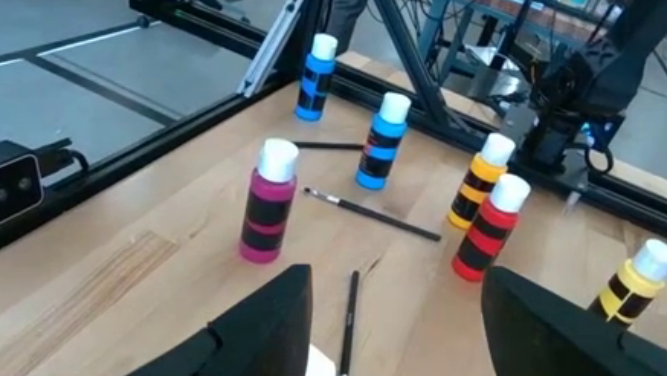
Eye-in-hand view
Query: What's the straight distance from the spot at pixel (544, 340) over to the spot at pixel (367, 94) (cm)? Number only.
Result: 62.9
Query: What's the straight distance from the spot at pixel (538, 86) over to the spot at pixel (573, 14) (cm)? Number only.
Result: 134.3
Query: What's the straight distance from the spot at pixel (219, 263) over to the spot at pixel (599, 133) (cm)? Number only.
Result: 48.7
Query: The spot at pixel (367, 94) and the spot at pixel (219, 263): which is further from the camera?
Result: spot at pixel (367, 94)
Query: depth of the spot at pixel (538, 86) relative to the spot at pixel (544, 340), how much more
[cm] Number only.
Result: 53.3
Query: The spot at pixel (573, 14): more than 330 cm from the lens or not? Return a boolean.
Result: false
